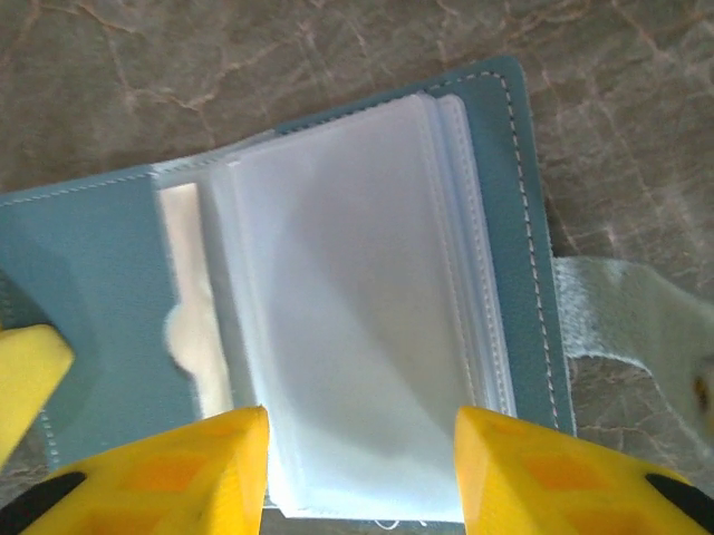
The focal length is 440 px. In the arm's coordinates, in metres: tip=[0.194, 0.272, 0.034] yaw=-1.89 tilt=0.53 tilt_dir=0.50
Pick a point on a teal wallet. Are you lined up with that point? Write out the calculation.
Teal wallet: pixel (85, 261)
Where the gripper would land: (381, 407)
Error right in the picture ≈ -0.095 m
Error up in the picture ≈ 0.033 m
Picture right, in the arm's axes = (cos(yaw), sin(yaw)) = (cos(-1.89), sin(-1.89)) = (-0.314, -0.949)
Picture up, in the arm's axes = (-sin(yaw), cos(yaw)) = (0.949, -0.314)
Move = error right · picture right + error up · picture up = -0.095 · (-0.314, -0.949) + 0.033 · (0.949, -0.314) = (0.061, 0.080) m
New position = tip + move = (0.194, 0.272) + (0.061, 0.080) = (0.255, 0.352) m
Distance to move = √(0.061² + 0.080²) = 0.101 m
Lined up (within 0.02 m)? 0.101 ≥ 0.02, so no
